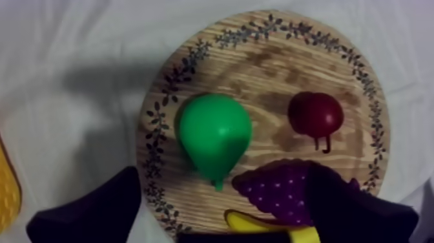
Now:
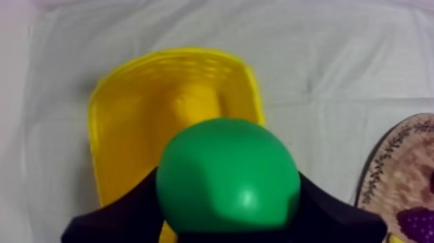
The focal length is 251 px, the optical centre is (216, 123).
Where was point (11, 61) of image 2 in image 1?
out of view
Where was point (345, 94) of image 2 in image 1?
[87, 37]
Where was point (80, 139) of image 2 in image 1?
out of view
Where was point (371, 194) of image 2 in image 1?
[160, 162]
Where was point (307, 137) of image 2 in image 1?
[52, 110]
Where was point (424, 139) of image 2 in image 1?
[251, 53]
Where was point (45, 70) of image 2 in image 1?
out of view
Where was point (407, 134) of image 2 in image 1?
[206, 55]
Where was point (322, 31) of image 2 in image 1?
out of view
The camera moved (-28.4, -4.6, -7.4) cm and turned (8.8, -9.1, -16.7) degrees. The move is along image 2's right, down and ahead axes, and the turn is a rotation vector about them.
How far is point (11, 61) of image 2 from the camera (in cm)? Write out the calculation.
Match in image 1: out of view, so can't triangulate
Estimated depth: about 34.5 cm
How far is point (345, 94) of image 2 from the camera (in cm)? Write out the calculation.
Match in image 1: (87, 37)
Lens distortion: too large to triangulate
Estimated depth: about 35.9 cm
